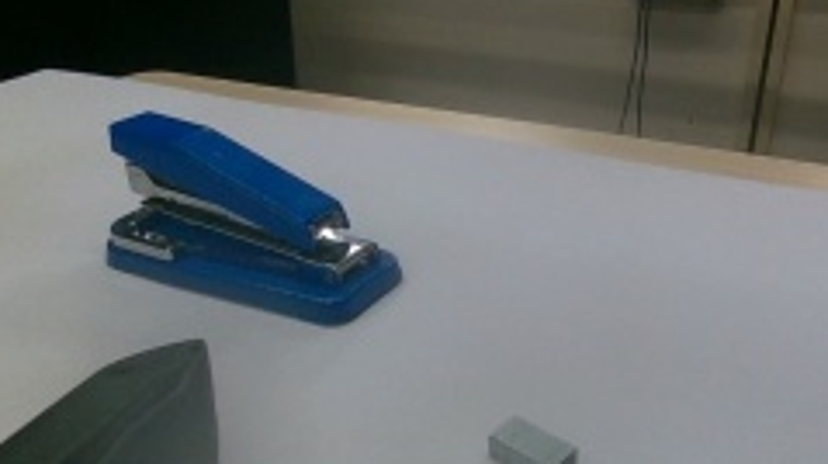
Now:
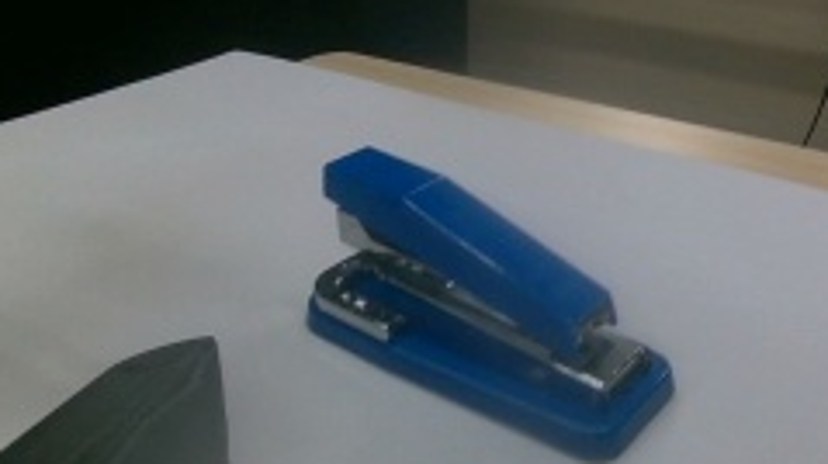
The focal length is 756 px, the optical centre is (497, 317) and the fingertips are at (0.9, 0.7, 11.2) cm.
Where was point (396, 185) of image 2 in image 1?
[169, 135]
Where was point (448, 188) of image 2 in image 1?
[215, 136]
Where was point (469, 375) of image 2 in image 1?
[235, 276]
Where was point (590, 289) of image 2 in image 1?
[321, 197]
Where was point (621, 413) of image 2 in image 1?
[352, 287]
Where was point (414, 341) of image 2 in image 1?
[193, 259]
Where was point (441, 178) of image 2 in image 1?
[210, 130]
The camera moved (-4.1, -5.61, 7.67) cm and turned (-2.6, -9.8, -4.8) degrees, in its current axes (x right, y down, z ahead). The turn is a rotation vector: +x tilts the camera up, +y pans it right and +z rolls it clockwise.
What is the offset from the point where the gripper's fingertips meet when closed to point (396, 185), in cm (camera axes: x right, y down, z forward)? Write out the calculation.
In image 1: (169, 135)
Lens distortion: small
Without the rotation = (169, 135) rotated by (2.6, 9.8, 4.8) degrees = (327, 89)
Disparity in y = 89 - 185 = -96 px
Pixels from centre = 89 - 317 = -228 px
Depth = (focal length × move down - pixels from centre × move ahead) / disparity = (756 × (-5.61) - (-228) × 7.67) / (-96) = (-4241.16 - (-1748.76)) / (-96) = -2492.4 / (-96) = 26.0 cm
Right of the camera = (x - centre x) × depth / focal length = (396 - 497) × 26.0 / 756 = -3.5 cm
Down from the camera = (y - centre y) × depth / focal length = (185 - 317) × 26.0 / 756 = -4.5 cm
Offset = (right, down, depth) - fingertips = (-3.5, -4.5, 26.0) - (0.9, 0.7, 11.2) = (-4.4, -5.2, 14.8) cm
If I closed now, would that point be between the fingertips? no
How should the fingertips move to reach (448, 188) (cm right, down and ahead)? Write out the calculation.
In image 1: (215, 136)
Lens distortion: small
Without the rotation = (215, 136) rotated by (2.6, 9.8, 4.8) degrees = (369, 91)
Disparity in y = 91 - 188 = -97 px
Pixels from centre = 91 - 317 = -226 px
Depth = (focal length × move down - pixels from centre × move ahead) / disparity = (756 × (-5.61) - (-226) × 7.67) / (-97) = (-4241.16 - (-1733.42)) / (-97) = -2507.74 / (-97) = 25.9 cm
Right of the camera = (x - centre x) × depth / focal length = (448 - 497) × 25.9 / 756 = -1.7 cm
Down from the camera = (y - centre y) × depth / focal length = (188 - 317) × 25.9 / 756 = -4.4 cm
Offset = (right, down, depth) - fingertips = (-1.7, -4.4, 25.9) - (0.9, 0.7, 11.2) = (-2.6, -5.1, 14.7) cm
If I closed now, would that point be between the fingertips? no
